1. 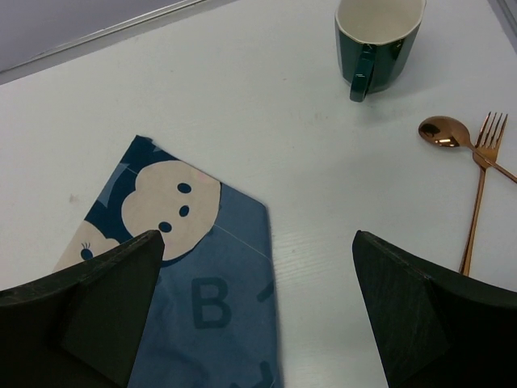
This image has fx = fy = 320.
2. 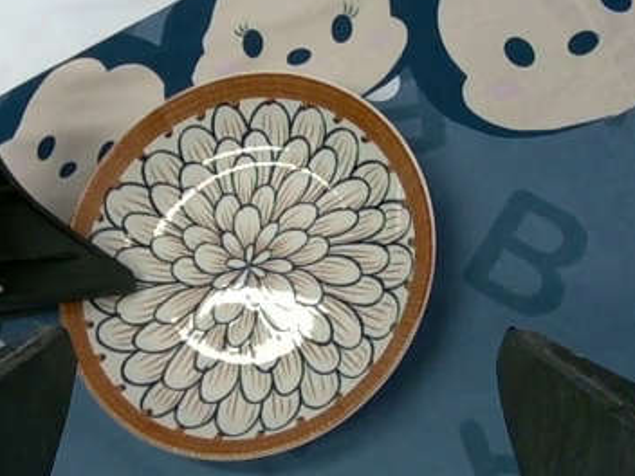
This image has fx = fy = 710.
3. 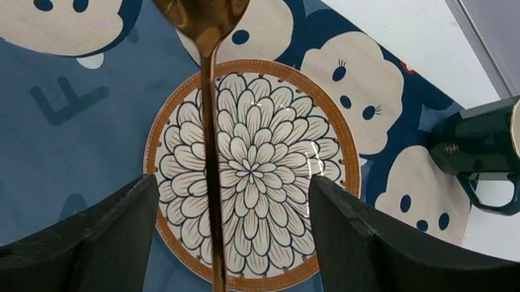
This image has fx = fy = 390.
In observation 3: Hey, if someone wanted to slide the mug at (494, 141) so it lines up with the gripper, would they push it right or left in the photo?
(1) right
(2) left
(2)
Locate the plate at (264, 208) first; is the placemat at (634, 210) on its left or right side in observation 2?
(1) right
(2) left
(1)
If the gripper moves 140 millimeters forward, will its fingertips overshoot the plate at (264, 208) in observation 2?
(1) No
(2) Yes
(1)
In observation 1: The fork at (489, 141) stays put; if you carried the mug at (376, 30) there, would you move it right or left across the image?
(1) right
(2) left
(1)
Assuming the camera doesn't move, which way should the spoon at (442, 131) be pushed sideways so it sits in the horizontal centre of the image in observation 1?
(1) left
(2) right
(1)
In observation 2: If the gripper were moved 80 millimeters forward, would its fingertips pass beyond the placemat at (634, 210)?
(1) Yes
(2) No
(2)
